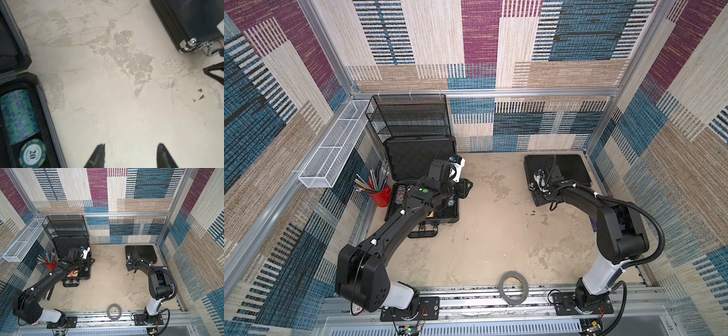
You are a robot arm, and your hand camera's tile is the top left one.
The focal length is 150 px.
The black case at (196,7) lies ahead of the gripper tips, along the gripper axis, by 402 mm.
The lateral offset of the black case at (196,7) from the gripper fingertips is 194 mm right.
